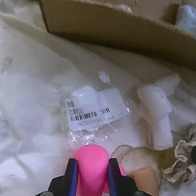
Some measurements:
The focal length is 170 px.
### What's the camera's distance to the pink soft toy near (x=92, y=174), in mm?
I'd say 113 millimeters.

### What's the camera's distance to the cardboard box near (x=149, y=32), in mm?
I'd say 111 millimeters.

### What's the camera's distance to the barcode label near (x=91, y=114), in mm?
I'd say 149 millimeters.

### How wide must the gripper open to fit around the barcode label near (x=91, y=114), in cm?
3.8 centimeters or so.

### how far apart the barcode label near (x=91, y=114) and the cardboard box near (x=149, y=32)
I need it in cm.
Somewhere around 8.4 centimeters.

